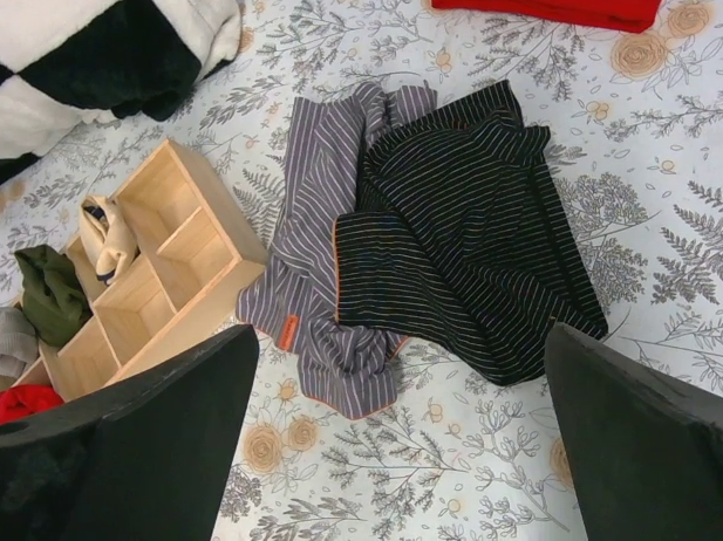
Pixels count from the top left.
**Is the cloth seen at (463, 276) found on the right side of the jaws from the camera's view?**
yes

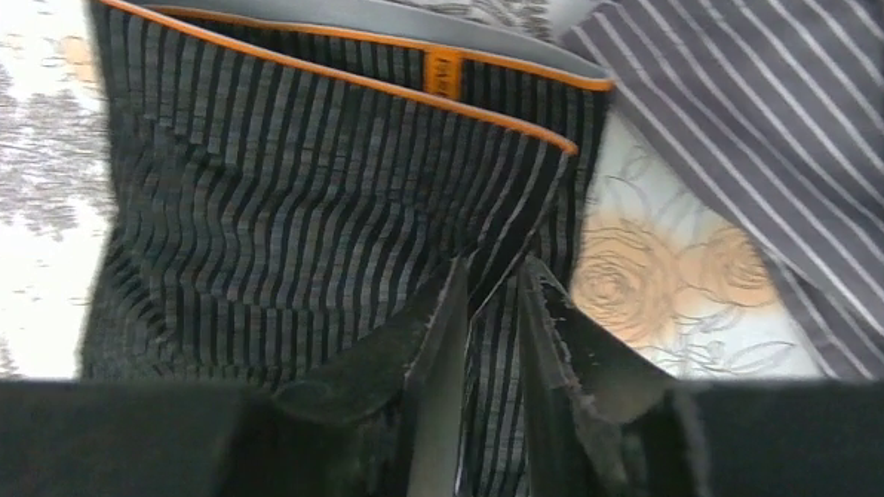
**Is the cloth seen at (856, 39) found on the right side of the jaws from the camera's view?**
yes

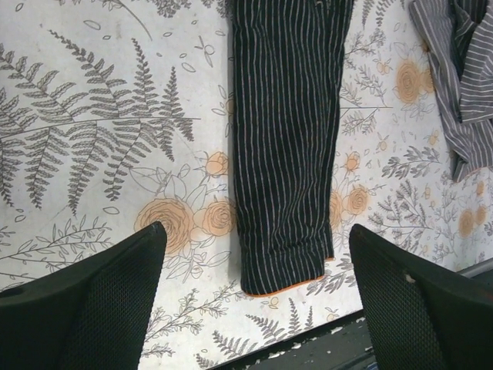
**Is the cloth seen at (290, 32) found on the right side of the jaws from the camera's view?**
yes

